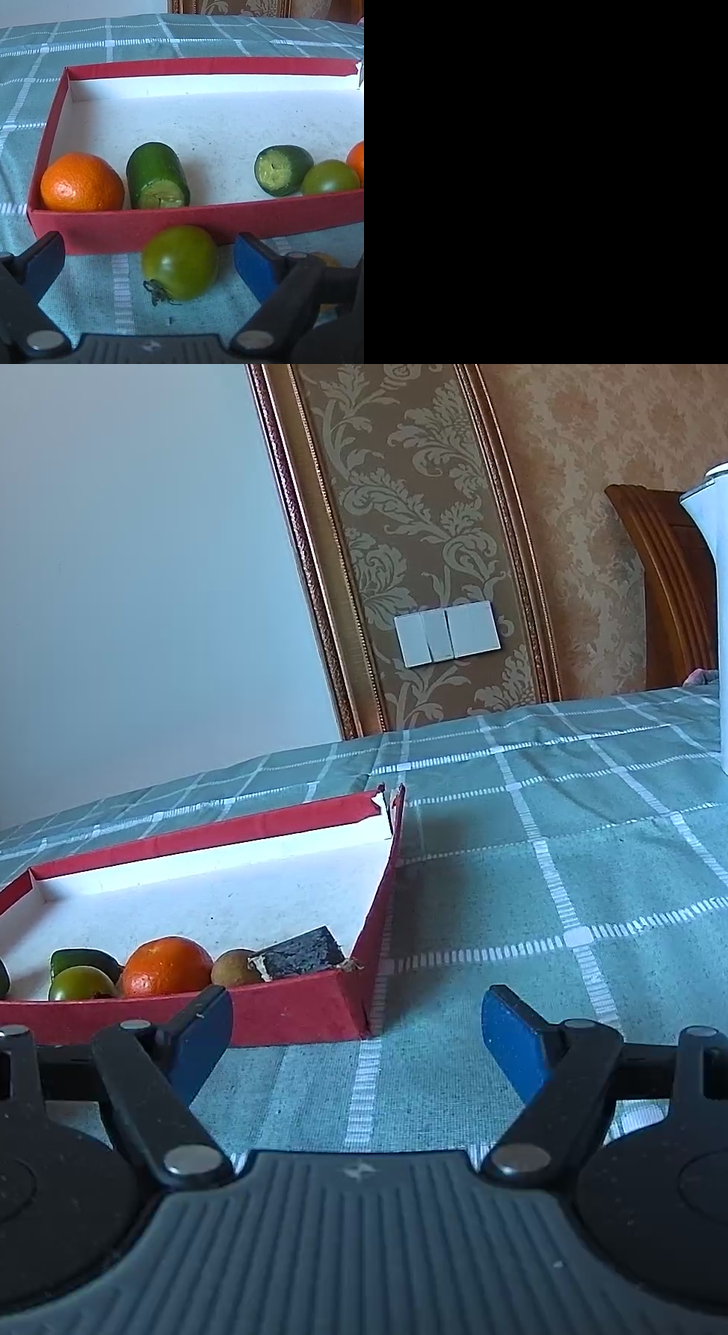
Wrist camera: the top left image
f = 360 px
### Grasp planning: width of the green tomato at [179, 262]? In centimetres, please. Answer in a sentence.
The physical width of the green tomato at [179, 262] comes out to 3.4 centimetres.

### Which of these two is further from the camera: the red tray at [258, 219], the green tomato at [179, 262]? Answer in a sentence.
Looking at the red tray at [258, 219] and the green tomato at [179, 262], the one further back is the red tray.

